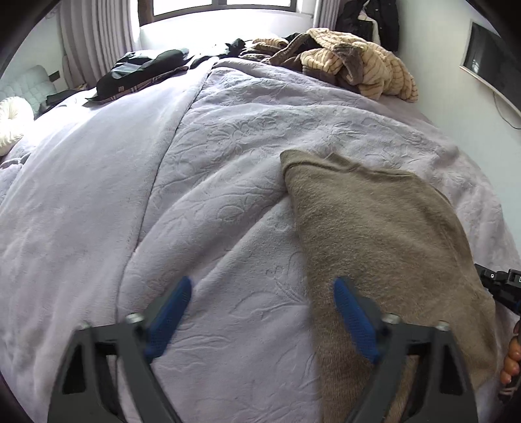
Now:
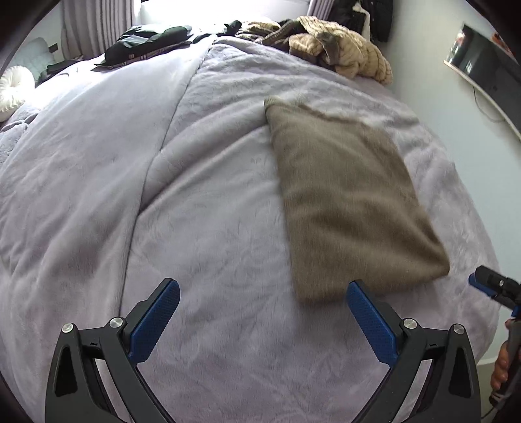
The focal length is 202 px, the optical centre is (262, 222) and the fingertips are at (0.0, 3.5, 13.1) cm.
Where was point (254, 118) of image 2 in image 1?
[267, 188]
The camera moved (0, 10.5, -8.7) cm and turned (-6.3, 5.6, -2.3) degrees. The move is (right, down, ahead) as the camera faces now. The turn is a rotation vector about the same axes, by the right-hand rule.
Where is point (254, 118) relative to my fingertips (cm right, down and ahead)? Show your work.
Match in image 1: (267, 188)
Lens distortion: too large to triangulate
Estimated depth ≈ 28.3 cm
Right of the camera ≈ -1.2 cm
Down from the camera ≈ -16.1 cm
From the fingertips = (right, down, depth) − fingertips = (-1.2, -16.1, 28.3) − (0.0, 3.5, 13.1) = (-1.2, -19.6, 15.2) cm
Is that point where the fingertips would close? no
